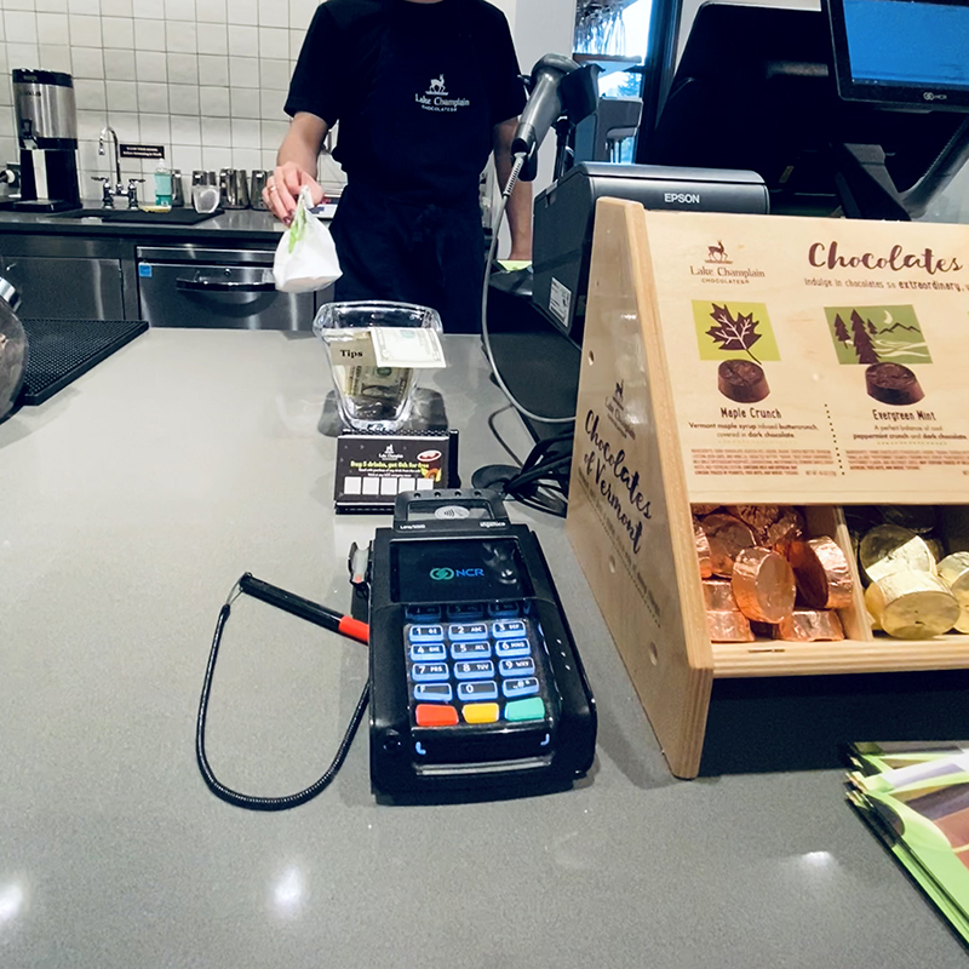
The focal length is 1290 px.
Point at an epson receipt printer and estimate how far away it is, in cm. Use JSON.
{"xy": [580, 211], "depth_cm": 77.0}
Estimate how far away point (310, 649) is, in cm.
63.3
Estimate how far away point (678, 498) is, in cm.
57.5
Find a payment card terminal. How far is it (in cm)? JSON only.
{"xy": [471, 654], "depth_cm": 57.4}
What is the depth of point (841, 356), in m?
0.618
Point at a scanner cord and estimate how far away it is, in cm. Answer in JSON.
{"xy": [483, 305], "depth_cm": 99.3}
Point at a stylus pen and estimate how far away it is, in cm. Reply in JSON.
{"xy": [304, 608], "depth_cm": 65.8}
